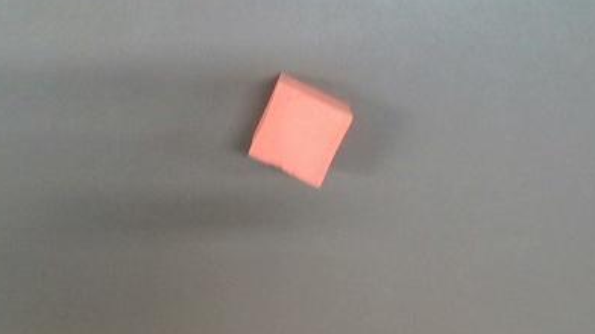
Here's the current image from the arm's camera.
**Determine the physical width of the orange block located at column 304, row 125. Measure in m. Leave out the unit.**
0.062

